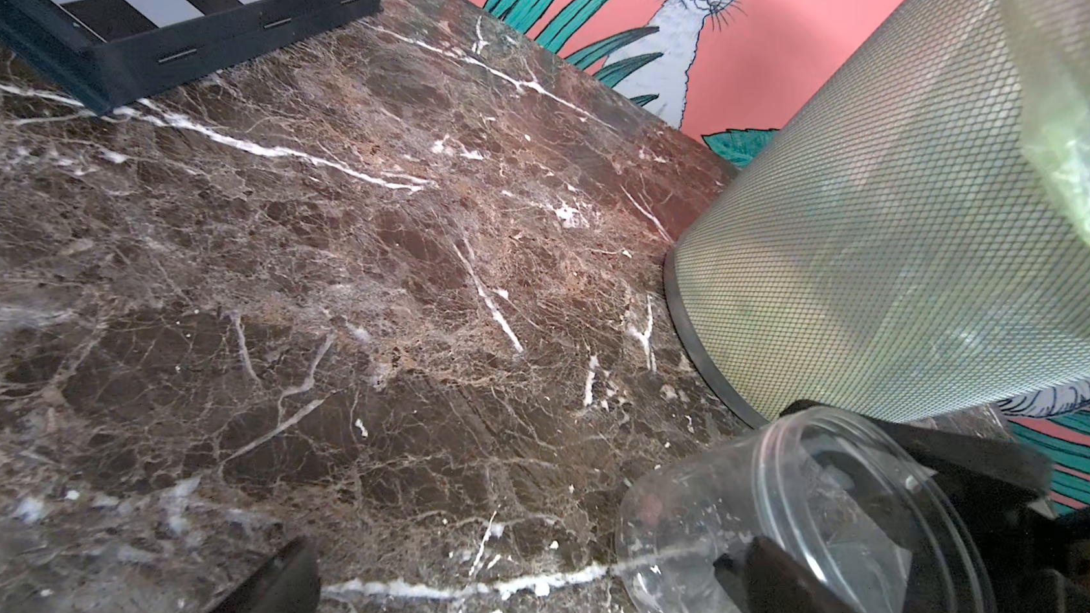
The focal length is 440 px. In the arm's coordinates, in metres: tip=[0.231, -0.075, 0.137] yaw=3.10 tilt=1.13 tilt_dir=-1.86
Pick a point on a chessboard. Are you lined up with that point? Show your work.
Chessboard: pixel (163, 8)
Spot straight below the gripper: (389, 597)
Gap right in the image ~ -0.175 m
Gap up in the image ~ 0.252 m
Image right, in the arm's axes = (cos(yaw), sin(yaw)) = (cos(3.10), sin(3.10)) = (-0.999, 0.042)
Image up, in the arm's axes = (-sin(yaw), cos(yaw)) = (-0.042, -0.999)
Move = gap right * image right + gap up * image up = -0.175 * (-0.999, 0.042) + 0.252 * (-0.042, -0.999) = (0.164, -0.259) m
Target = tip + move = (0.231, -0.075) + (0.164, -0.259) = (0.395, -0.334) m
Length of the move = sqrt(0.164**2 + (-0.259)**2) = 0.307 m
Lined up (within 0.02 m)? 0.307 >= 0.02, so no
